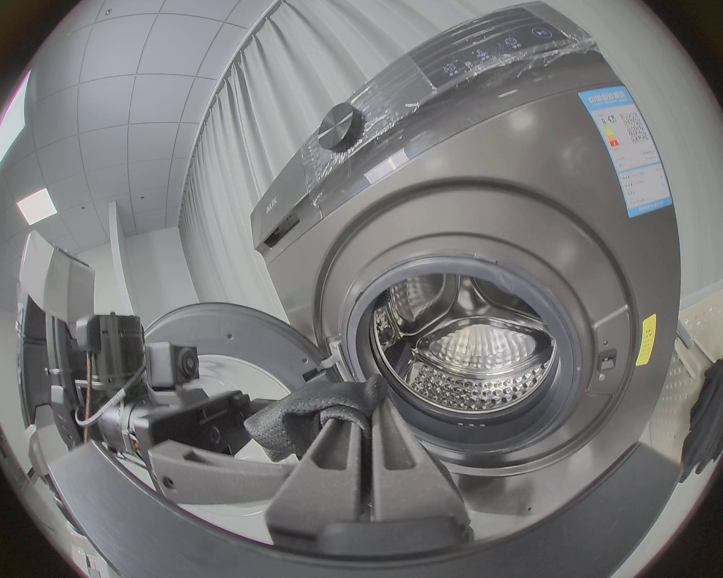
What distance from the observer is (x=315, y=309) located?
1.117 feet

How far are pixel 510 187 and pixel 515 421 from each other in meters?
0.32

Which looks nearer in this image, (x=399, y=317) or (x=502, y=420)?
(x=502, y=420)

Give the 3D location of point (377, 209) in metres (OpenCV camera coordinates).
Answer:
(0.018, -0.090, 0.215)

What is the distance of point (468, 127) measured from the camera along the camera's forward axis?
12.9 centimetres

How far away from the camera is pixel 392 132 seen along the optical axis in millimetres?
164

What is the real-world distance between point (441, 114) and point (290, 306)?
385mm

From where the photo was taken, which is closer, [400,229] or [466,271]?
[466,271]

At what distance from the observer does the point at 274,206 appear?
0.31 metres

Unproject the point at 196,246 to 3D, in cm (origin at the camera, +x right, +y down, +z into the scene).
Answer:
(-260.0, -67.4, 251.5)

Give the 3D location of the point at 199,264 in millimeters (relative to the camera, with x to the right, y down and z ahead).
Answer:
(-2630, -391, 2634)

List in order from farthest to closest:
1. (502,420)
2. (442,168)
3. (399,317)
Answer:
(399,317)
(502,420)
(442,168)

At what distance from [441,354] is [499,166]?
52.3 cm

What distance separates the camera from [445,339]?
21.20 inches

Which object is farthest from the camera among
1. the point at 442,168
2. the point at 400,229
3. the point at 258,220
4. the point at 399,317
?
the point at 399,317

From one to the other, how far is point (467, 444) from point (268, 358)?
0.36 metres

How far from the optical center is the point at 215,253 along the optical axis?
1964mm

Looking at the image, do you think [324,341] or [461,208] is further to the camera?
[324,341]

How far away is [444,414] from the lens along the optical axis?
32.6 cm

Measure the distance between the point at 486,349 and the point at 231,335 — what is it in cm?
57.7

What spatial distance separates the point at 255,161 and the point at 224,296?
1.69 m

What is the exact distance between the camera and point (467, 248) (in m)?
0.18

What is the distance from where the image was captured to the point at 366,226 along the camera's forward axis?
235mm
